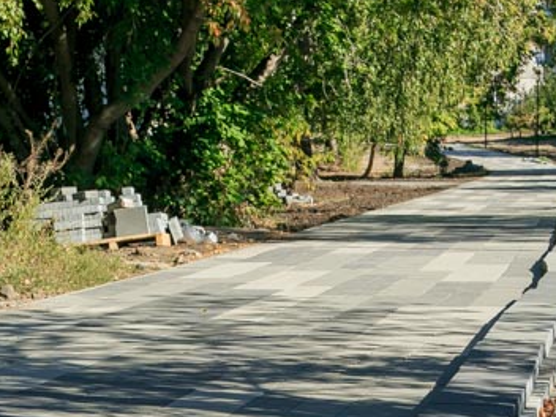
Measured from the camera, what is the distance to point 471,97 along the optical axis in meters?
48.3

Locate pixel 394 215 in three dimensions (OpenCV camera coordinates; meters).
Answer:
(2.55, 0.17, 33.31)

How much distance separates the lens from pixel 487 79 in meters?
47.5

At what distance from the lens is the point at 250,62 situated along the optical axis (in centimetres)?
2780

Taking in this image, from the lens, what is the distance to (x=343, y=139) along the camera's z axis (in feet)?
137

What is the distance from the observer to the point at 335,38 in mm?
26866

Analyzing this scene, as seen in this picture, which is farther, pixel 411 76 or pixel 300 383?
pixel 411 76

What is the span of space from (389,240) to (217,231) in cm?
310

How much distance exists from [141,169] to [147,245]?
2.57 m

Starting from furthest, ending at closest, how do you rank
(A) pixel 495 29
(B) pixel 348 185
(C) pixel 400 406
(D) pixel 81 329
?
(B) pixel 348 185 → (A) pixel 495 29 → (D) pixel 81 329 → (C) pixel 400 406

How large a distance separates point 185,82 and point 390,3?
190 inches

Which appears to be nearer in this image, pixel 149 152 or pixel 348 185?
pixel 149 152

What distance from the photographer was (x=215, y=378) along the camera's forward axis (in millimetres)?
9918

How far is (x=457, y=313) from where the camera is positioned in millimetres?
13832

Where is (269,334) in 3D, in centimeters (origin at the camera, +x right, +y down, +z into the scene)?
(-7, 104, 1232)

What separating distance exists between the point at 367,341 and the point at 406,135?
3115 cm

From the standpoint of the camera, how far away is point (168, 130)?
25914mm

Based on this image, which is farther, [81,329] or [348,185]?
[348,185]

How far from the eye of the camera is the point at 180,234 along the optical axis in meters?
23.1

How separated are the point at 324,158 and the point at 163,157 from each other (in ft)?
53.9

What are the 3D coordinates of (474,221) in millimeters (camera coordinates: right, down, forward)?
(3870, 278, 29921)

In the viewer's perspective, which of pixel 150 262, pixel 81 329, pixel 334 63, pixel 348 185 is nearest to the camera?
pixel 81 329

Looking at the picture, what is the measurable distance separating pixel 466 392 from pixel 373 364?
181 cm
